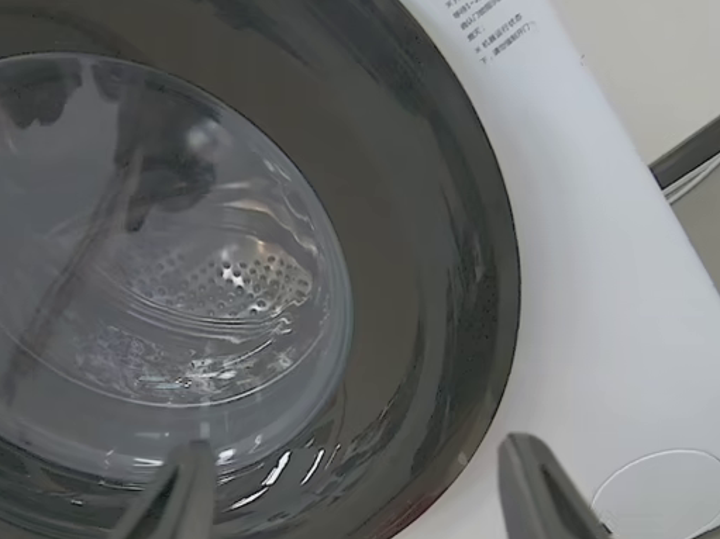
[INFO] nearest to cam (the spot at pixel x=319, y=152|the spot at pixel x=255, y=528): The spot at pixel x=319, y=152.
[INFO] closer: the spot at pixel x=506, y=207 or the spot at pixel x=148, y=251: The spot at pixel x=506, y=207.
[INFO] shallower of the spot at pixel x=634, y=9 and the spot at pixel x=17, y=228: The spot at pixel x=17, y=228.
